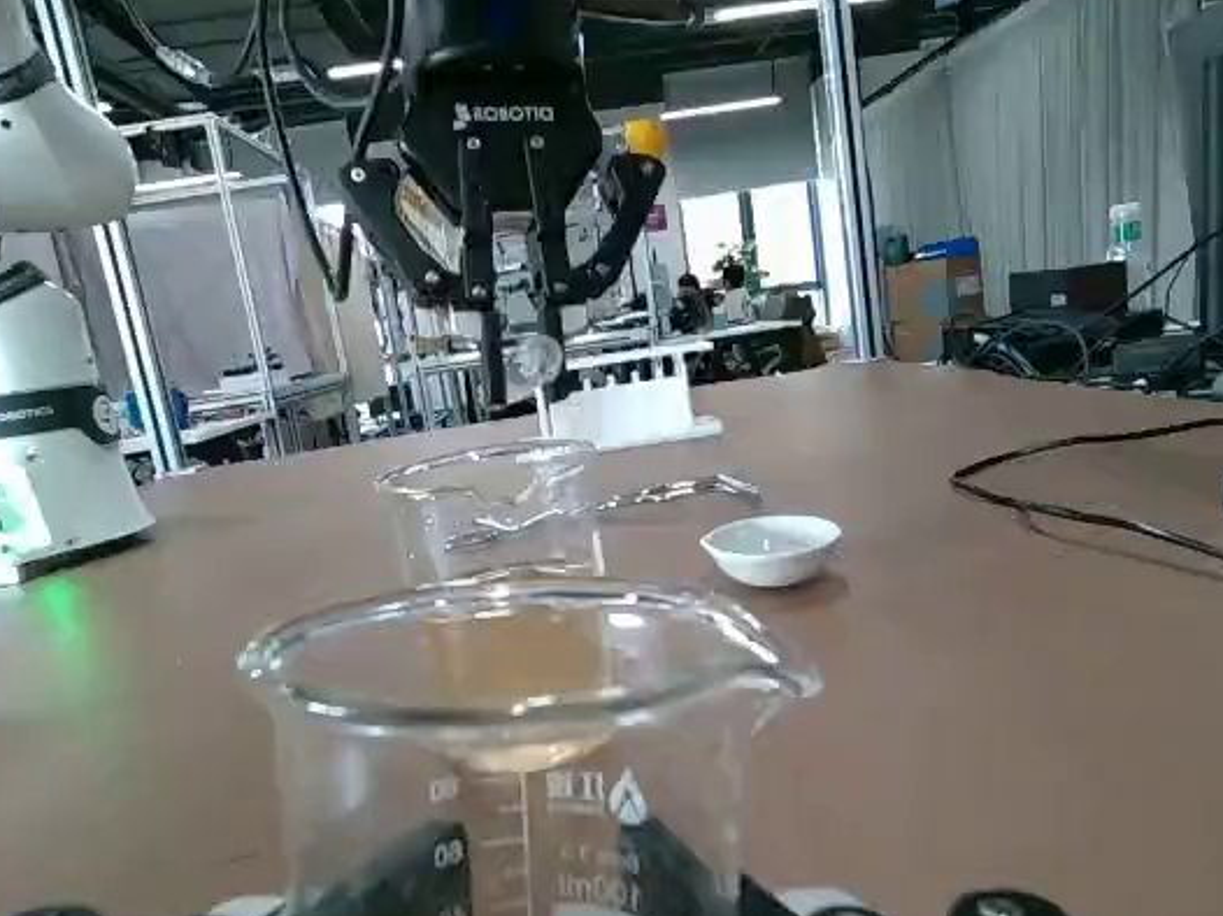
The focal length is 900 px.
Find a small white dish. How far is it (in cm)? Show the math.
Pixel: (780, 549)
Opposite edges: (707, 552), (833, 552)
Apparent size = 833 - 707 = 126 px
True size: about 6.0 cm
Distance = focal length * true size / apparent size = 900 * 6.0 / 126 = 42.9 cm
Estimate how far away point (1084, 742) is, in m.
0.27
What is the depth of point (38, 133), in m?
0.73
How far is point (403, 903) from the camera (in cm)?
11.2
